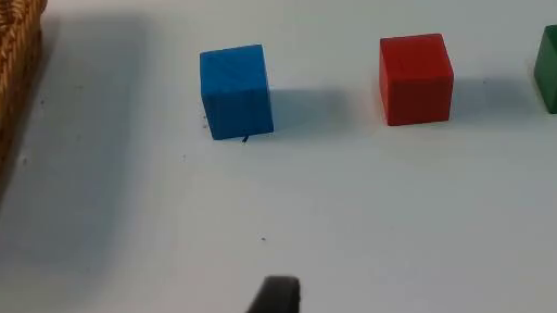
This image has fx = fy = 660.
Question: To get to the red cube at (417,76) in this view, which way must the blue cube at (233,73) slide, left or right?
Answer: right

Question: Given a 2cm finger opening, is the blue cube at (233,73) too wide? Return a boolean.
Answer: True

